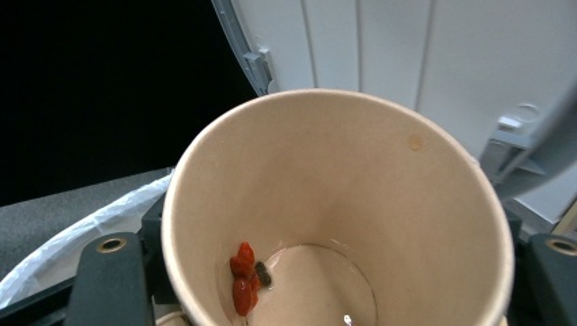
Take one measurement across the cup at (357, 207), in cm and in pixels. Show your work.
Physical size ≈ 7.6 cm
Endpoints: (165, 207), (501, 207)
Size in pixels = 501 - 165 = 336 px
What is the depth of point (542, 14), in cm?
9.0
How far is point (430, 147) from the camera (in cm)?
8.5
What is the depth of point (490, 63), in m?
0.109
